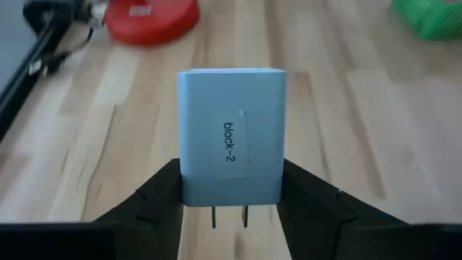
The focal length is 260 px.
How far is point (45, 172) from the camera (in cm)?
27.3
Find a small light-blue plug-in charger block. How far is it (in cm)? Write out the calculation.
Location: (231, 99)
Endpoints: (232, 68), (232, 205)
Apparent span = 205 - 68 = 137 px
Real span ≈ 4.6 cm
Distance from the camera = focal length × real span / apparent span = 260 × 4.6 / 137 = 8.7 cm
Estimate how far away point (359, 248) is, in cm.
5.5
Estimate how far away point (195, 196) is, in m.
0.089
